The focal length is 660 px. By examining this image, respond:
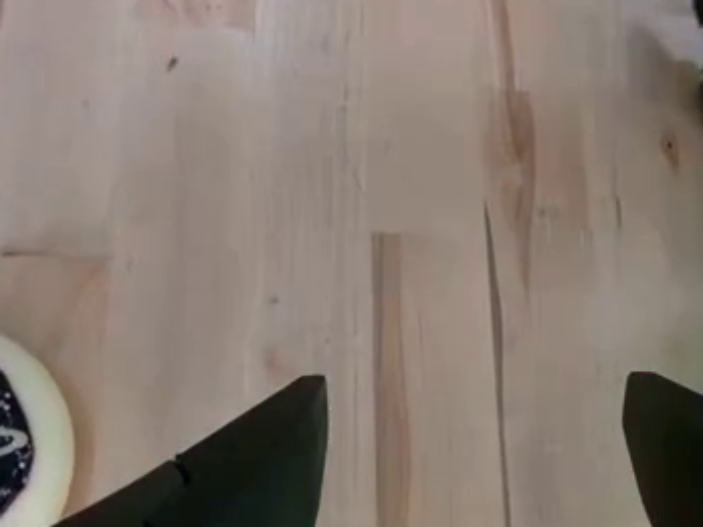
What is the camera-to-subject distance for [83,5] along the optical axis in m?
0.259

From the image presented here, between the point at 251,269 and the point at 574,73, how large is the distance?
15.8cm

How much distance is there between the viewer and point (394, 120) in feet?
0.843

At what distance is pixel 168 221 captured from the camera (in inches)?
9.29

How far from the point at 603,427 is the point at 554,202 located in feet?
0.289

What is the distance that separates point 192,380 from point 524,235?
0.427ft

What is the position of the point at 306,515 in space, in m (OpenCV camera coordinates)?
(-0.006, 0.036, 0.093)

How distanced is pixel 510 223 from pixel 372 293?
0.061 metres

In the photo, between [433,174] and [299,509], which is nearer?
[299,509]

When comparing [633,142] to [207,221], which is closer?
[207,221]

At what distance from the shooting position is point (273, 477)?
0.258 feet

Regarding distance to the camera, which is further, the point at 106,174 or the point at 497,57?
the point at 497,57

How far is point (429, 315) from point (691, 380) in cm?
10.5

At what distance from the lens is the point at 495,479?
0.714 ft

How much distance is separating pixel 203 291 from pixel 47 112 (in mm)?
84

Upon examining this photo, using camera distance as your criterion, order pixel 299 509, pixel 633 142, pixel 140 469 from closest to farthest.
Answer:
pixel 299 509
pixel 140 469
pixel 633 142

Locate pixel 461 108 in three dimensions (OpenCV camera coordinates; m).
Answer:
(0.045, -0.062, 0.262)

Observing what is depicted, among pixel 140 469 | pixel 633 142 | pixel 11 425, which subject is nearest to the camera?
pixel 11 425

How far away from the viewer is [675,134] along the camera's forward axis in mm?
269

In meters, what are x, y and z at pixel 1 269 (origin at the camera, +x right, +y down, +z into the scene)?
(-0.112, 0.002, 0.225)

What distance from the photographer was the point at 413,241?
0.242 meters

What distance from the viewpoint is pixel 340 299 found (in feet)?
0.763

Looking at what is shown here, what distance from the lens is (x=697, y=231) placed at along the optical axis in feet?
0.837
